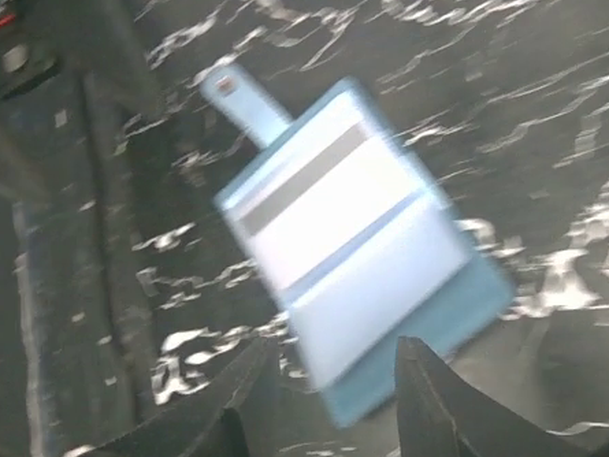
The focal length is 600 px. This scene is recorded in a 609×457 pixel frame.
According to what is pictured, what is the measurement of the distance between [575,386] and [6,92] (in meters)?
0.456

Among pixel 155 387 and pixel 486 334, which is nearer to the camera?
pixel 486 334

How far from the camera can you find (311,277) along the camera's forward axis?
0.311m

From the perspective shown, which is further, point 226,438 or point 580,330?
point 580,330

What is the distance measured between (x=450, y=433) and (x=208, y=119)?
12.83 inches

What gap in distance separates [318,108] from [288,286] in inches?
3.89

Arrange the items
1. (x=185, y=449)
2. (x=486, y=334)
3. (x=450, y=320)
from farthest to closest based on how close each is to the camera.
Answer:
(x=486, y=334) > (x=450, y=320) > (x=185, y=449)

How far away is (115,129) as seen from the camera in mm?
425

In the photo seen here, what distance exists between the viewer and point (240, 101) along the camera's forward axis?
13.45 inches

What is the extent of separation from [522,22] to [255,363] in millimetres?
247

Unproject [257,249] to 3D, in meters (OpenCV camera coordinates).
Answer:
(-0.025, 0.012, 0.327)

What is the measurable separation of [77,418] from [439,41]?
0.323 metres

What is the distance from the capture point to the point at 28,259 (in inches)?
17.31

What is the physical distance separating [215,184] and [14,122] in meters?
0.209

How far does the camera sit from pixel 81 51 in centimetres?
30.0

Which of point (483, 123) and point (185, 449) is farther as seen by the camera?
point (483, 123)

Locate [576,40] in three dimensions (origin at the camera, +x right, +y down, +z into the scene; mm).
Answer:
(130, -90, 281)

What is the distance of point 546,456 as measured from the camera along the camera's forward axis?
0.068m

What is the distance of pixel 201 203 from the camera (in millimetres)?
372

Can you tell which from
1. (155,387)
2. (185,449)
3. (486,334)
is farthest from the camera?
(155,387)

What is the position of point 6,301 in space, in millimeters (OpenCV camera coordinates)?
(-216, 54, 441)

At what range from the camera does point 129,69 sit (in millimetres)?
298

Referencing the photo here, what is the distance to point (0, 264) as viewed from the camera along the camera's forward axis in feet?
1.481
